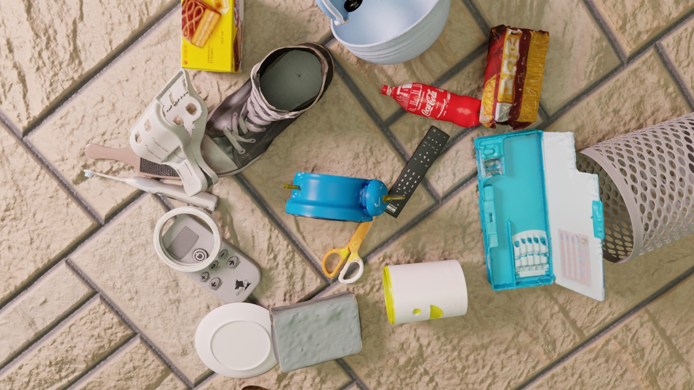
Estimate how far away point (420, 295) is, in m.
0.670
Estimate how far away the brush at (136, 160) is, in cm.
68.6
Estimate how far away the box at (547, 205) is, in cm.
69.1
